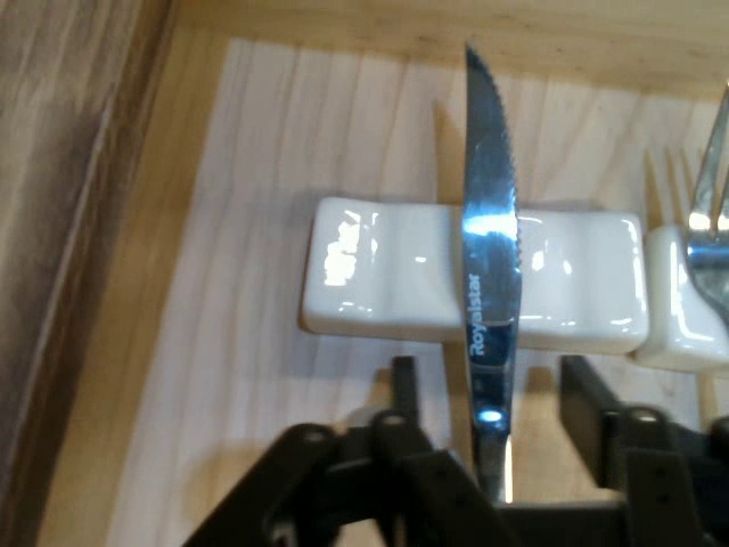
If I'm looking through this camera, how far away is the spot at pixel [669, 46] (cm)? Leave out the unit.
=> 21.9
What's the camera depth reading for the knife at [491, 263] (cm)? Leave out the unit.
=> 20.6
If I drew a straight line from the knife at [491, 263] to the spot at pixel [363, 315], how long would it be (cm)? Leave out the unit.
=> 4.2
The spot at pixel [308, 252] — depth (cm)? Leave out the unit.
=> 23.7
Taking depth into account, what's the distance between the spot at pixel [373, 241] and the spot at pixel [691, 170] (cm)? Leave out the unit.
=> 11.3
